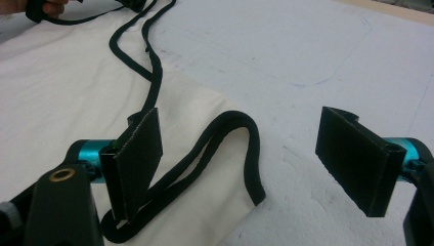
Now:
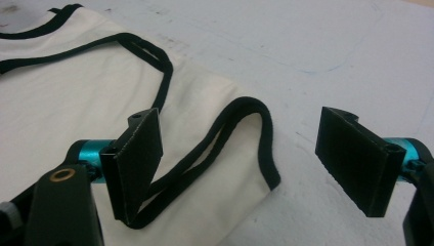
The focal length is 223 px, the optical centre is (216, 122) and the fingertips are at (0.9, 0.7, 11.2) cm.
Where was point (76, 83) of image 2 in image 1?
[67, 93]
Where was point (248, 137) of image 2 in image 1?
[234, 152]
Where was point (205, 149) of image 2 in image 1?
[191, 162]
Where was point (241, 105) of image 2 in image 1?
[228, 118]
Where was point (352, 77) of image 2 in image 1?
[340, 90]
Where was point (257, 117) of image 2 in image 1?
[244, 131]
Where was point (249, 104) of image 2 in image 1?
[236, 118]
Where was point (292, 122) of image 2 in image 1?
[279, 136]
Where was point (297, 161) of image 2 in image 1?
[283, 175]
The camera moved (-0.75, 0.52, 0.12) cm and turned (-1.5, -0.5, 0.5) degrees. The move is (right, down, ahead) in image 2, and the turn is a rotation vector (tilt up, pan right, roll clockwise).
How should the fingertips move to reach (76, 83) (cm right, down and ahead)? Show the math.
Match in image 1: (67, 93)
Lens distortion: small
With the camera's turn undone = (67, 93) rotated by (1.5, 0.5, -0.5) degrees = (69, 89)
Disparity in x = 69 − 76 = -7 px, too small to triangulate
Estimated depth ≈ 20.9 cm
Right of the camera ≈ -13.3 cm
Down from the camera ≈ -3.7 cm
From the fingertips = (right, down, depth) − fingertips = (-13.3, -3.7, 20.9) − (0.9, 0.7, 11.2) = (-14.2, -4.4, 9.7) cm
Between the fingers? no
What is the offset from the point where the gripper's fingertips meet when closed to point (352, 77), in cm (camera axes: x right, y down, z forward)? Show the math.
Match in image 1: (340, 90)
Lens distortion: small
With the camera's turn undone = (340, 90) rotated by (1.5, 0.5, -0.5) degrees = (343, 83)
Disparity in x = 343 − 352 = -9 px, too small to triangulate
Estimated depth ≈ 19.5 cm
Right of the camera = (x − centre x) × depth / focal length = (352 − 216) × 19.5 / 223 = 11.9 cm
Down from the camera = (y − centre y) × depth / focal length = (77 − 122) × 19.5 / 223 = -3.9 cm
From the fingertips = (right, down, depth) − fingertips = (11.9, -3.9, 19.5) − (0.9, 0.7, 11.2) = (11.0, -4.6, 8.3) cm
Between the fingers? no
